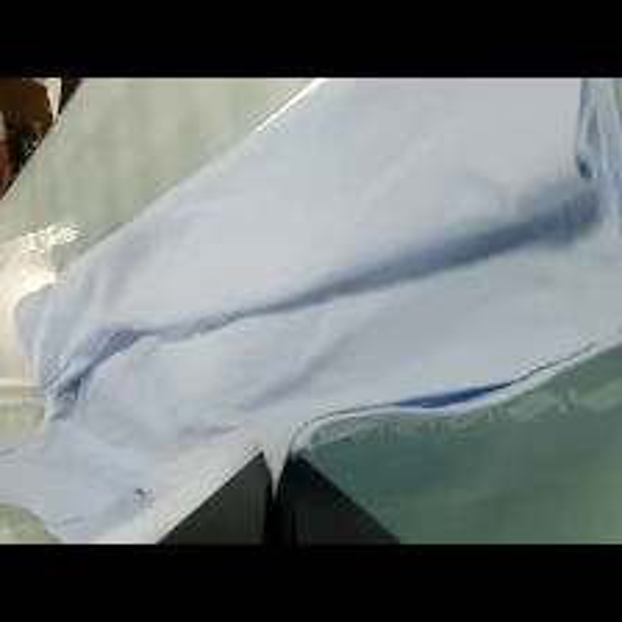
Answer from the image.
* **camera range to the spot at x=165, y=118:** 53.0 cm.
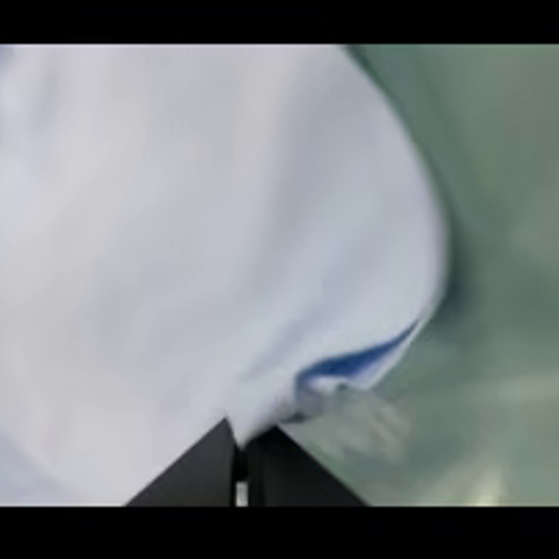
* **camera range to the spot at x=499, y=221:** 15.8 cm.
